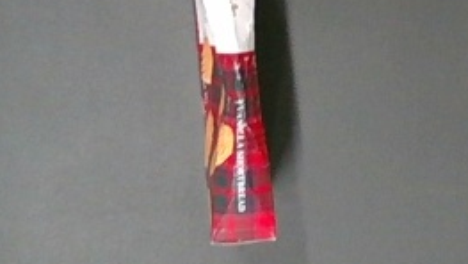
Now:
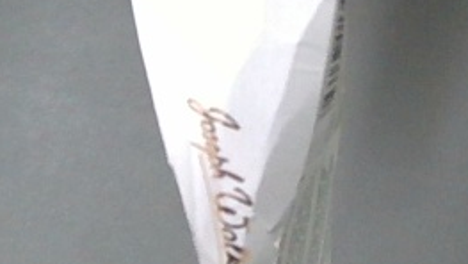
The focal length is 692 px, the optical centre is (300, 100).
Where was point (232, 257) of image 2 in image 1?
moved
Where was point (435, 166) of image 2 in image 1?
[452, 175]
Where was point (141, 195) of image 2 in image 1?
out of view
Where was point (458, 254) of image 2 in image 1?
out of view
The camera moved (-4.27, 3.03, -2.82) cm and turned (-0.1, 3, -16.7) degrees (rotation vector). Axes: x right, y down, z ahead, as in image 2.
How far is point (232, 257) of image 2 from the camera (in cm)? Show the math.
In image 1: it moved, so can't triangulate
Depth ≈ 12.4 cm
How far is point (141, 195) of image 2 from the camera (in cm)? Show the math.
In image 1: out of view, so can't triangulate
Depth ≈ 55.4 cm
